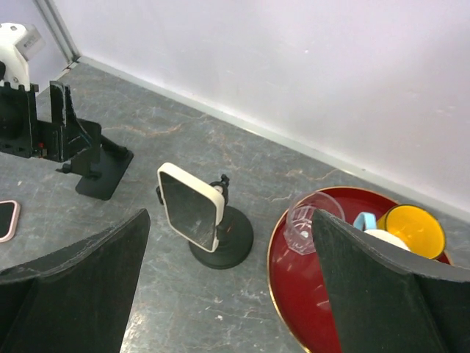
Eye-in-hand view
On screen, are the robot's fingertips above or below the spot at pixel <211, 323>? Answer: In the 2D image, the robot's fingertips are above the spot at pixel <211, 323>.
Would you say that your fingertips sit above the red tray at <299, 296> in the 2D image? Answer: Yes.
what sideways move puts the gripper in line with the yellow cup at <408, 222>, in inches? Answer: Just about 11.1 inches to the right.
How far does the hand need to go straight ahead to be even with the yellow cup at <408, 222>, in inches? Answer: Roughly 6.1 inches.
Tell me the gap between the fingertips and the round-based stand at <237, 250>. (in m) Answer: My estimate: 0.339 meters.
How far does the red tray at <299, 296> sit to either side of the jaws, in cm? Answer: It comes to 10.5 centimeters to the right.
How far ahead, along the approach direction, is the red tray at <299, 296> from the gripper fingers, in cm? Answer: Close to 6.8 centimeters.
